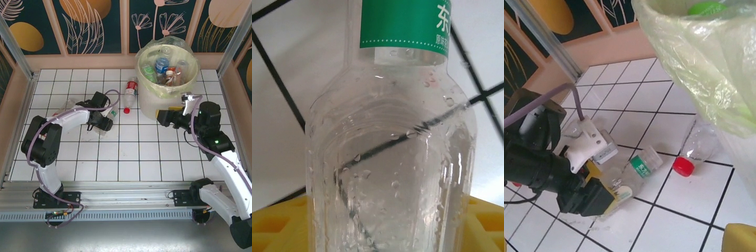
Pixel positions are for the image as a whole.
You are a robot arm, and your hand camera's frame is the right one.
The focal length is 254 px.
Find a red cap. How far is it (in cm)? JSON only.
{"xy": [683, 166], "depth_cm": 38.9}
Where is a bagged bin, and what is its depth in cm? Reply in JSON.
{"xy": [736, 72], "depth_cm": 11.8}
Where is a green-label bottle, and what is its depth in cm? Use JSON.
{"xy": [641, 167], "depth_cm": 44.3}
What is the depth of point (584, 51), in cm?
86.1
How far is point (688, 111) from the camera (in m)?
0.512
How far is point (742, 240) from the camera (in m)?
0.079
